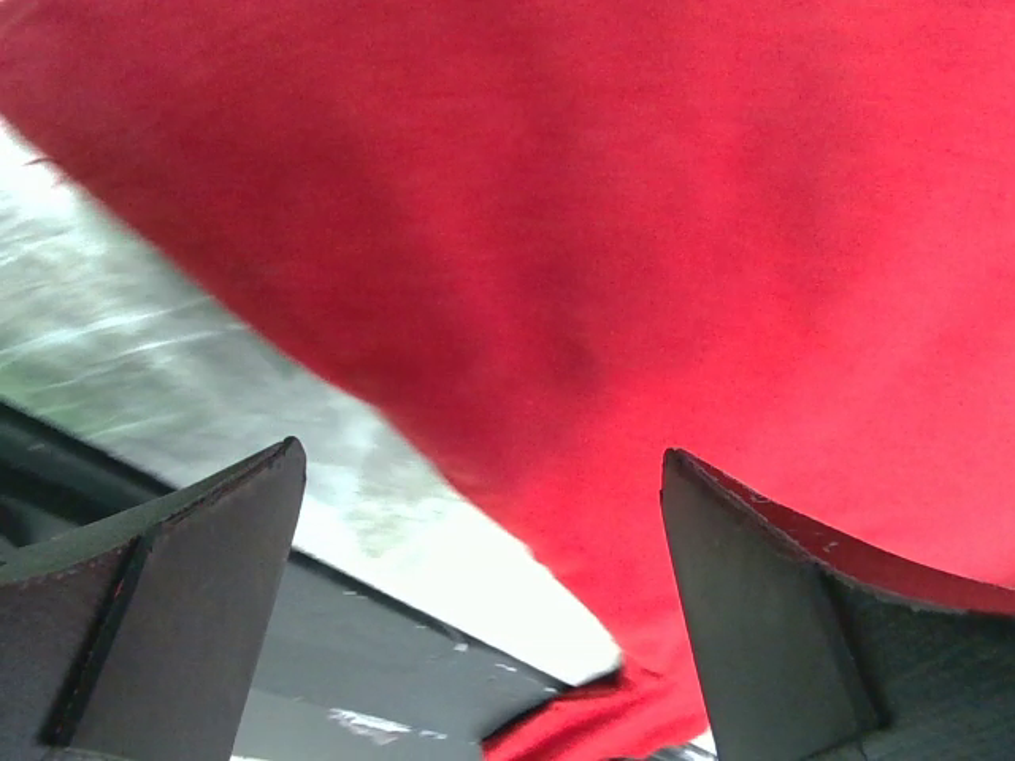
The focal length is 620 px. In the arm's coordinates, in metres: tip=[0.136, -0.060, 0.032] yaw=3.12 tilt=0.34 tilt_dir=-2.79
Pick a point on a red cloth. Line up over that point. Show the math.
Red cloth: pixel (590, 237)
Where the gripper would land: (452, 381)
Offset right in the picture ~ 0.037 m
Offset up in the picture ~ 0.038 m
Picture right, in the arm's axes = (cos(yaw), sin(yaw)) = (cos(3.12), sin(3.12)) = (-1.000, 0.022)
Picture up, in the arm's axes = (-sin(yaw), cos(yaw)) = (-0.022, -1.000)
Move = offset right * picture right + offset up * picture up = 0.037 * (-1.000, 0.022) + 0.038 * (-0.022, -1.000) = (-0.038, -0.037) m
Goal = tip + move = (0.136, -0.060) + (-0.038, -0.037) = (0.098, -0.097) m
Length of the move = sqrt((-0.038)**2 + (-0.037)**2) = 0.053 m
Lined up to begin with (within 0.02 m)? 0.053 >= 0.02, so no
